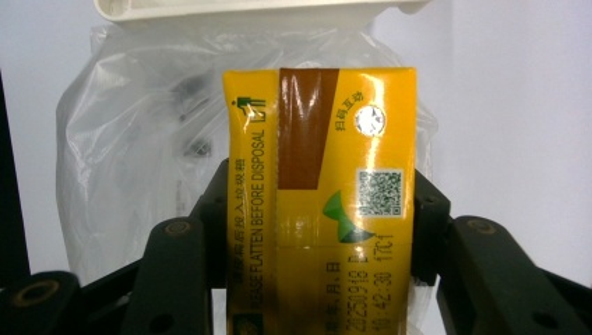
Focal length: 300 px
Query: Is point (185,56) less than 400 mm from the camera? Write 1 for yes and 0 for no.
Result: 1
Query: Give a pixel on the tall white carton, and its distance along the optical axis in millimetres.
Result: Not visible
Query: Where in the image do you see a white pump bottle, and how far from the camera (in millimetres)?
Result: Not in the image
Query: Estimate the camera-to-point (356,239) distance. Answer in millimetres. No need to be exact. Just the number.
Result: 71
